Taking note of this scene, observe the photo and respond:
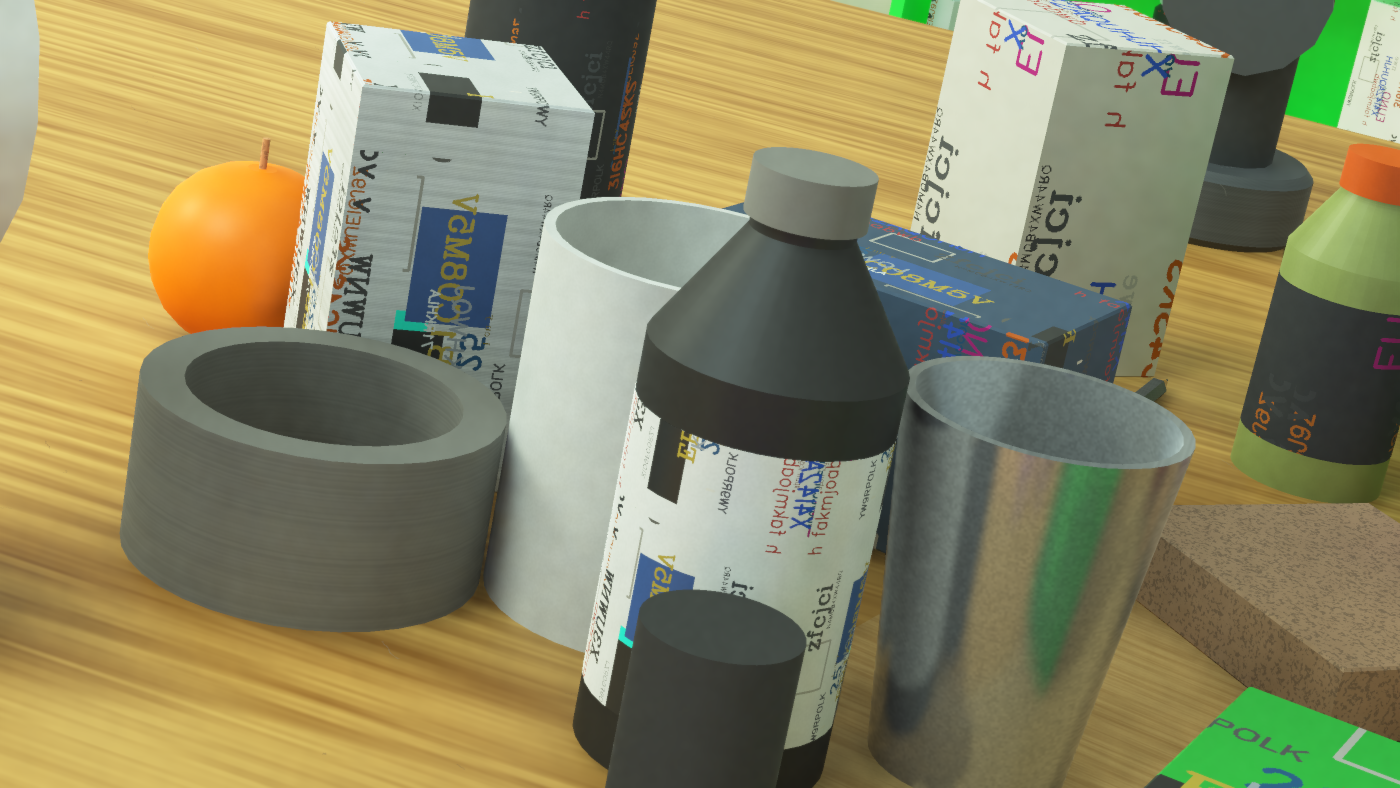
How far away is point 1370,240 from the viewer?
95.2cm

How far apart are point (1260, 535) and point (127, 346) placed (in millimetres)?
364

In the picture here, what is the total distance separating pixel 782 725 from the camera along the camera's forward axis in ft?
2.08

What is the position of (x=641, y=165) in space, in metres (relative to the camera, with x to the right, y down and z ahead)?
(-0.026, -0.100, 1.232)

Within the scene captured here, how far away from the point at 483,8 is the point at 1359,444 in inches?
13.23

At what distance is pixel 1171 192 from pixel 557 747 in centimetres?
44.0

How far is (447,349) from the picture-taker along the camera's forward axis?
0.82 meters

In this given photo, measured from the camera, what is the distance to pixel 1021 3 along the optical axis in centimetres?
105.6

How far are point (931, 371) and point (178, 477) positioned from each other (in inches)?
7.76

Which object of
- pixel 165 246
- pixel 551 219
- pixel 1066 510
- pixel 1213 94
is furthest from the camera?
pixel 1213 94

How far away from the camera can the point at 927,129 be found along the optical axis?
4.586 ft

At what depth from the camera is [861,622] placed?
2.636ft

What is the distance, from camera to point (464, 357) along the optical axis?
32.48 inches

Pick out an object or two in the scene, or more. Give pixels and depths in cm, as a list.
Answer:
- box (434, 194): 80.4 cm

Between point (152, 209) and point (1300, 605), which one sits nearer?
point (1300, 605)

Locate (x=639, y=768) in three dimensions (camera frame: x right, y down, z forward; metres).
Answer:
(-0.014, 0.085, 0.634)

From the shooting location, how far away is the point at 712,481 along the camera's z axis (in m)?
0.65

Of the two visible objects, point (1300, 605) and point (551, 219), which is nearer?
point (551, 219)
